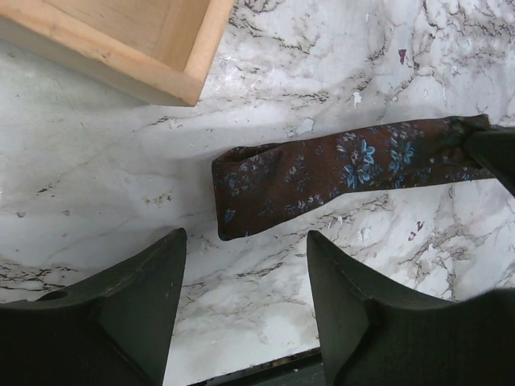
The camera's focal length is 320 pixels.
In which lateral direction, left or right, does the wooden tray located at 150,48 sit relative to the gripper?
left
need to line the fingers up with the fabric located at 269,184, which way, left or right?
right
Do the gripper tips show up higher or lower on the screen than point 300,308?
higher
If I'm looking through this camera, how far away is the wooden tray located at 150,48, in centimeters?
12.2 cm
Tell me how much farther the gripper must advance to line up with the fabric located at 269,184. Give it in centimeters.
1.5 cm
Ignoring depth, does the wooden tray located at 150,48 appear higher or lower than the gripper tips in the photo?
higher
